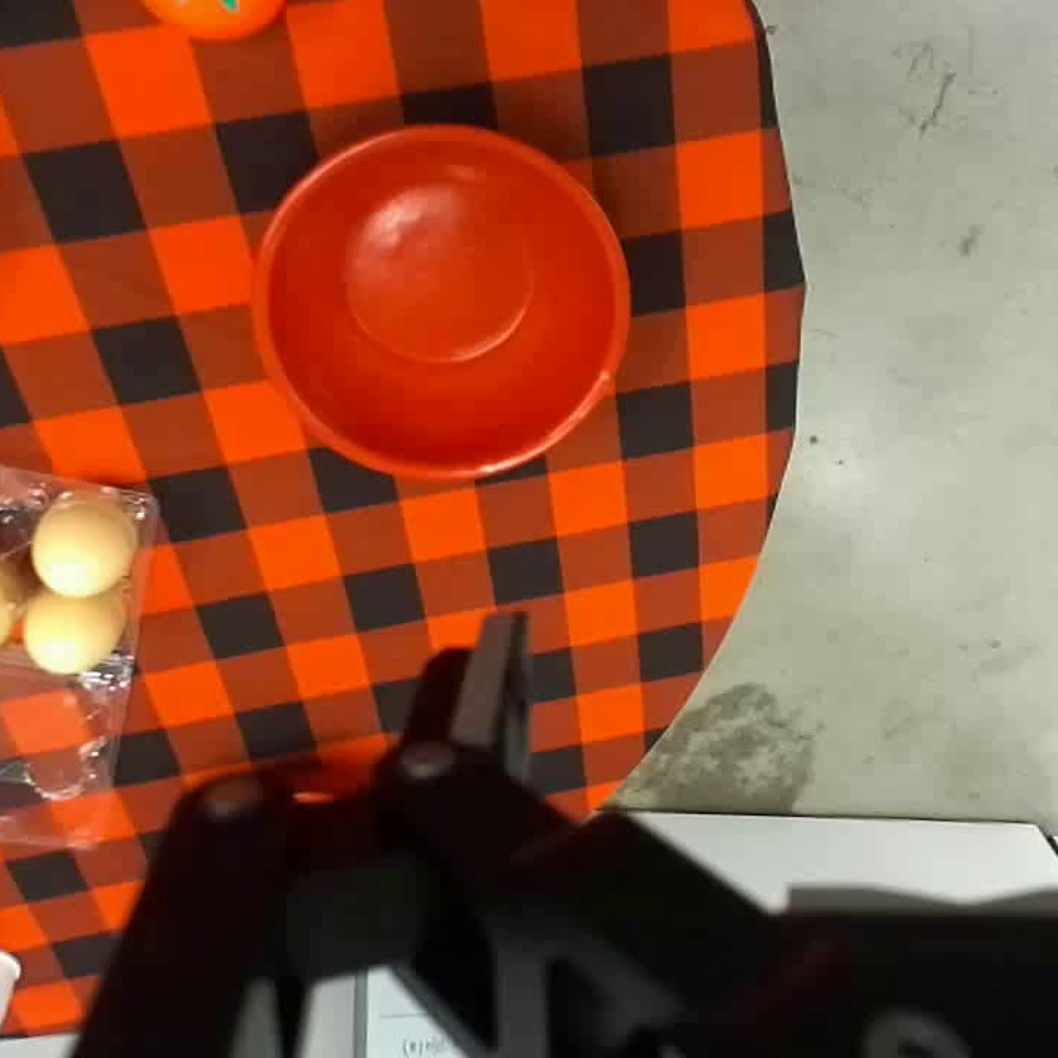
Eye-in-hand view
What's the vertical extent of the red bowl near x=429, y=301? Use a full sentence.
The red bowl near x=429, y=301 stands 2.0 inches high.
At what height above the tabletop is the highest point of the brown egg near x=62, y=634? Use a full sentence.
Measured up from the tabletop, the highest point of the brown egg near x=62, y=634 is at 2.1 inches.
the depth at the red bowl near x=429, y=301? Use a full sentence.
The range from the camera to the red bowl near x=429, y=301 is 20.2 inches.
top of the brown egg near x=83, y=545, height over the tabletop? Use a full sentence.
Measured up from the tabletop, the highest point of the brown egg near x=83, y=545 is at 2.0 inches.
